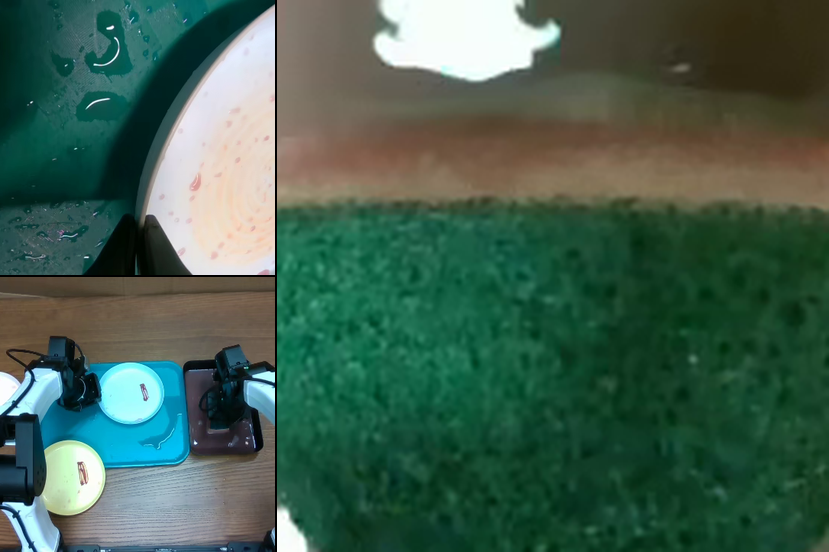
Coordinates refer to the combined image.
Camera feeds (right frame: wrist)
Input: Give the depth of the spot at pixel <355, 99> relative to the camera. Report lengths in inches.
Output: 3.6 in, roughly.
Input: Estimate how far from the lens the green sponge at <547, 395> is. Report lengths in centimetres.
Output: 7.5 cm.
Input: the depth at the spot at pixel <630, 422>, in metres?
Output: Around 0.075 m.
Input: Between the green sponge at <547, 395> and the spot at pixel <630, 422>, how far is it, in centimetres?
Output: roughly 0.7 cm
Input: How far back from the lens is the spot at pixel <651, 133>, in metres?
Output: 0.085 m, roughly.
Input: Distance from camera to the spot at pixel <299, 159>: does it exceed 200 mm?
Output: no
